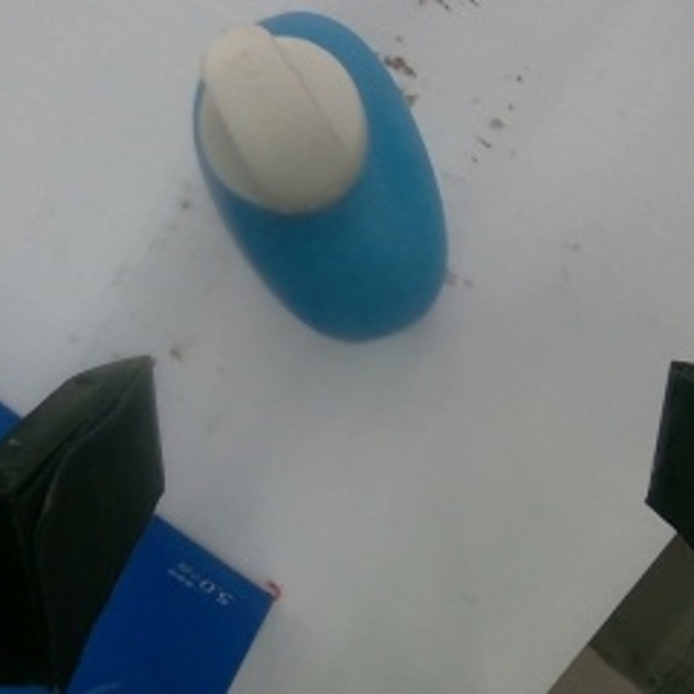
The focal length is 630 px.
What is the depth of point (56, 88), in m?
0.322
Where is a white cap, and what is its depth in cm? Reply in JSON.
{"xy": [284, 120], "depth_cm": 11.9}
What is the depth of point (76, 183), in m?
0.325
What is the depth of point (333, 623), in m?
0.328
